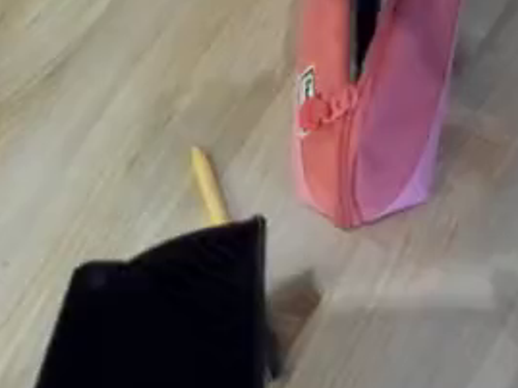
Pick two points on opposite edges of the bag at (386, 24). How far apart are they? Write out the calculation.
Real span ~ 8.3 cm
Edge pixels: (300, 12), (455, 35)
Span in the image = sqrt((455 - 300)**2 + (35 - 12)**2) = 157 px
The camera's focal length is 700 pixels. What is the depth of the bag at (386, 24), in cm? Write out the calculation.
Depth = focal length * real span / span in the image = 700 * 8.3 / 157 = 37.0 cm
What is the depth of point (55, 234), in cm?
44.0
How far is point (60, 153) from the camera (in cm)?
45.4
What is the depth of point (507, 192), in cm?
40.3
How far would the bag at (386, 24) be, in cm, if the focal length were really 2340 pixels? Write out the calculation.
Depth = focal length * real span / span in the image = 2340 * 8.3 / 157 = 123.7 cm
